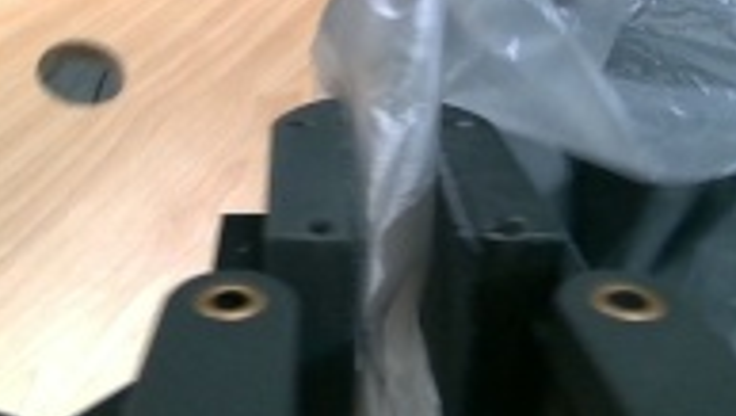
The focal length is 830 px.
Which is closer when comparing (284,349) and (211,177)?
(284,349)

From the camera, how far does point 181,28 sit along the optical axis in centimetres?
50.5

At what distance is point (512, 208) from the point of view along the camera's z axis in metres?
0.082

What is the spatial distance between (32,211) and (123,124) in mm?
75

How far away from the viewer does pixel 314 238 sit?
0.252ft

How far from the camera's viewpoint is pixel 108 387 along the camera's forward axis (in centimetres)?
36.9

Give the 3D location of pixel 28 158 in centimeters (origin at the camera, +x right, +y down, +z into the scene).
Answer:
(-17.6, -2.5, 41.6)

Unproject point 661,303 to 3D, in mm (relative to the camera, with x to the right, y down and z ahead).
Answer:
(24, 8, 72)

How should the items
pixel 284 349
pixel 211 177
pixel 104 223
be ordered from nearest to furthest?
pixel 284 349 → pixel 104 223 → pixel 211 177

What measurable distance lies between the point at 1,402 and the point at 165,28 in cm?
24.8

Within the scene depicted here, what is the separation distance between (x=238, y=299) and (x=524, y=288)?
2.6 cm

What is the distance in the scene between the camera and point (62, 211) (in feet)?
1.336

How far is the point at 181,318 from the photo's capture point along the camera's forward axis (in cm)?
6.8

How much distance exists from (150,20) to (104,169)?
11.9 cm

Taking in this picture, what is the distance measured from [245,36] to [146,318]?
20.8cm

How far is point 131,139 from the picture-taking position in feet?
1.464

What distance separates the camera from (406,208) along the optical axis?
92 millimetres

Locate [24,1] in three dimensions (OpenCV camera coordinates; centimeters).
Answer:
(-20.6, -12.3, 47.3)

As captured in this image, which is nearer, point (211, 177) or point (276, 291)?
point (276, 291)

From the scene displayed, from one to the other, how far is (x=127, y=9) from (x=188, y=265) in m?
0.183

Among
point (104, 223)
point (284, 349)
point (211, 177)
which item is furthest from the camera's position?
point (211, 177)

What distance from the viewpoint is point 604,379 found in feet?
0.210
